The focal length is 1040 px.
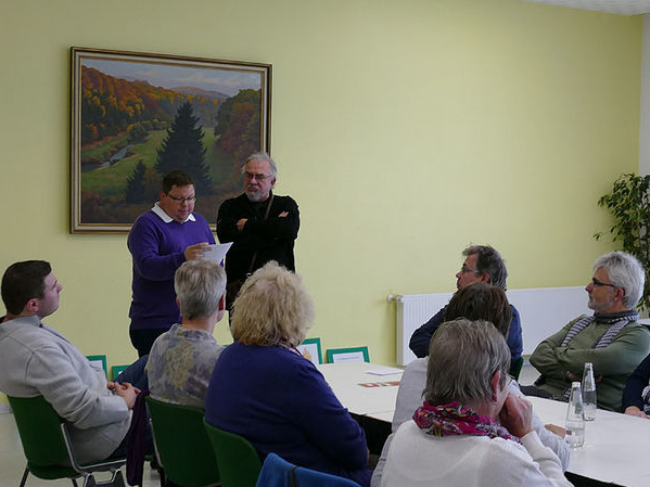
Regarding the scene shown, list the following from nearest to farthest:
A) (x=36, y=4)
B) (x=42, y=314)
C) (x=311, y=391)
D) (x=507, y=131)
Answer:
(x=311, y=391) → (x=42, y=314) → (x=36, y=4) → (x=507, y=131)

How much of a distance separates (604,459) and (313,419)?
88cm

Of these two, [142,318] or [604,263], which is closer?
[604,263]

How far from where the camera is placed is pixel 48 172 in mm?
7328

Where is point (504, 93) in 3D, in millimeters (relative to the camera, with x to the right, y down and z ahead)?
(1605, -1342, 9277)

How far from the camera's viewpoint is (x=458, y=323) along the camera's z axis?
241cm

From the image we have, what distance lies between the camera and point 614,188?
9.91 metres

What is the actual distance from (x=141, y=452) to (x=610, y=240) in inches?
284

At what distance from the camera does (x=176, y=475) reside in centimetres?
361

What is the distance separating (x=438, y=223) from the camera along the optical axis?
8990mm

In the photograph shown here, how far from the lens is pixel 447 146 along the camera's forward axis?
900cm

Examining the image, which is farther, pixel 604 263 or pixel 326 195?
pixel 326 195

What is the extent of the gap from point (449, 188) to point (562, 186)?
1349mm

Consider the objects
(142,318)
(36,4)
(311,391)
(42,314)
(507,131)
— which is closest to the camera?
(311,391)

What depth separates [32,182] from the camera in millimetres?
7271

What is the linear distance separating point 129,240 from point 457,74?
4.31 m

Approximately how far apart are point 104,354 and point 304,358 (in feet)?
15.0

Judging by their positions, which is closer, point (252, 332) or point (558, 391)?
point (252, 332)

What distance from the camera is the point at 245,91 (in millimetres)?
7955

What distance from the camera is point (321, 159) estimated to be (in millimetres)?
8372

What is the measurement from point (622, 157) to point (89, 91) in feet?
17.5

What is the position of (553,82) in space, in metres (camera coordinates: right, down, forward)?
(2.12, -1.49, 9.59)

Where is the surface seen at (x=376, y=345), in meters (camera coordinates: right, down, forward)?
(0.43, 0.86, 8.70)
